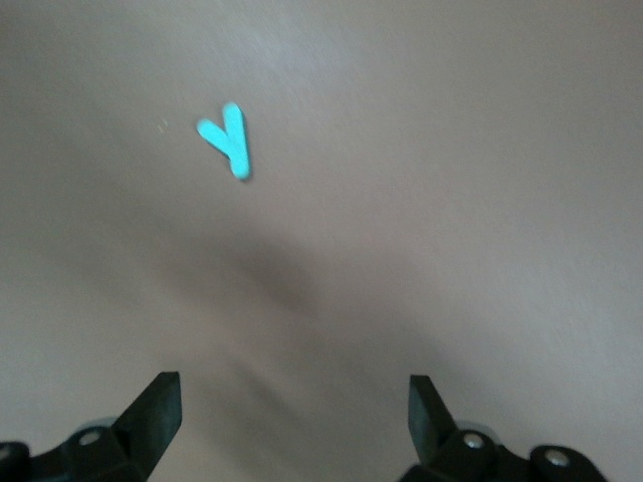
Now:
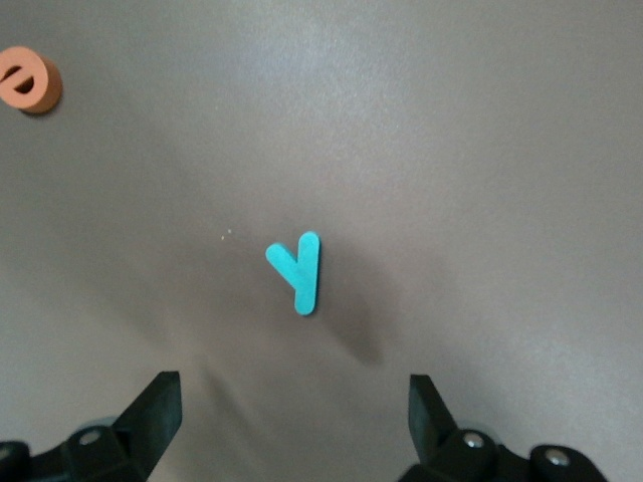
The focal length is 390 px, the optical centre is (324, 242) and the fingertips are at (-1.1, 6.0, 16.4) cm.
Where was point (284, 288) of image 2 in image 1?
[219, 157]
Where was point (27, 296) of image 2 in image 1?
out of view
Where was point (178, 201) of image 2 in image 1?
[112, 102]
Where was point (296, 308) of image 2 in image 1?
[234, 173]
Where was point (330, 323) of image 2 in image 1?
[266, 183]
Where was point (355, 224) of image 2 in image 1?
[269, 90]
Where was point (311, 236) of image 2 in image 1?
[233, 106]
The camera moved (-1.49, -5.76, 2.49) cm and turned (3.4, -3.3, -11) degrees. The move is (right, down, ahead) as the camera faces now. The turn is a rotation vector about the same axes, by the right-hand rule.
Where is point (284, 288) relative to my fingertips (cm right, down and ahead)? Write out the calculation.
In image 1: (219, 157)
Lens distortion: small
Corrected for the turn = (219, 157) rotated by (-3.4, 3.3, 11) degrees = (259, 166)
Shift in y = 166 - 288 = -122 px
Pixels from centre = 166 - 242 = -76 px
Depth = (focal length * move down - pixels from centre * move ahead) / shift = (390 * (-5.76) - (-76) * 2.49) / (-122) = (-2246.4 - (-189.24)) / (-122) = -2057.16 / (-122) = 16.9 cm
Right of the camera = (x - centre x) * depth / focal length = (284 - 324) * 16.9 / 390 = -1.7 cm
Down from the camera = (y - centre y) * depth / focal length = (288 - 242) * 16.9 / 390 = 2.0 cm
Offset = (right, down, depth) - fingertips = (-1.7, 2.0, 16.9) - (-1.1, 6.0, 16.4) = (-0.6, -4.0, 0.5) cm
Between the fingers? no
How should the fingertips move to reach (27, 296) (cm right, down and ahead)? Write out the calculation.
In image 1: out of view, so can't triangulate
Depth ~ 18.2 cm
Right of the camera ~ -14.0 cm
Down from the camera ~ 2.6 cm
Offset = (right, down, depth) - fingertips = (-14.0, 2.6, 18.2) - (-1.1, 6.0, 16.4) = (-12.9, -3.4, 1.8) cm
Between the fingers? no
